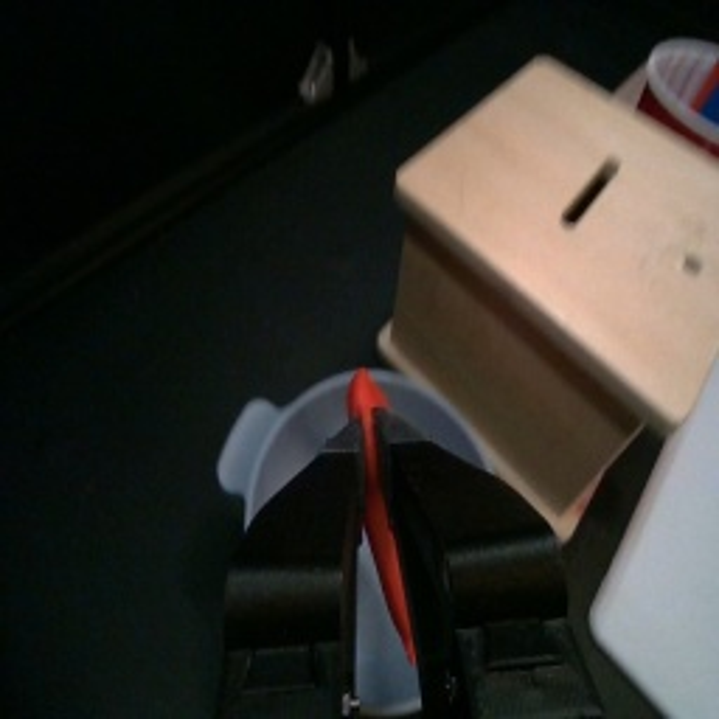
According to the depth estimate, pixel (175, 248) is 430 mm from the camera.
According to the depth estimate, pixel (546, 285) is 239 mm from the camera.
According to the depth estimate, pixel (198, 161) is 472 mm from the camera.
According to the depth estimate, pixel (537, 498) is 307 mm from the camera.
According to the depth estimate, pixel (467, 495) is 87 mm from the camera.
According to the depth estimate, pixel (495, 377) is 285 mm from the camera.
